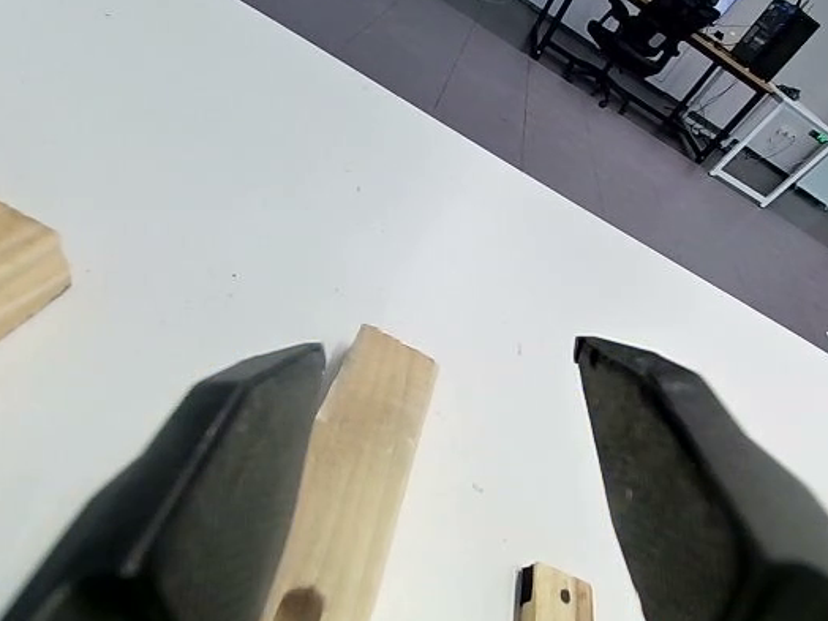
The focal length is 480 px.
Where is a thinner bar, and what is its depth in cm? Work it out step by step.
Pixel: (553, 602)
Edge pixels: (515, 601), (593, 601)
Size in the image = 593 - 515 = 78 px
True size ≈ 2.5 cm
Depth = focal length * true size / size in the image = 480 * 2.5 / 78 = 15.4 cm
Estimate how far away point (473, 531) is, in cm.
17.0
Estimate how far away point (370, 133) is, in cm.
30.6
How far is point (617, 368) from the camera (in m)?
0.082
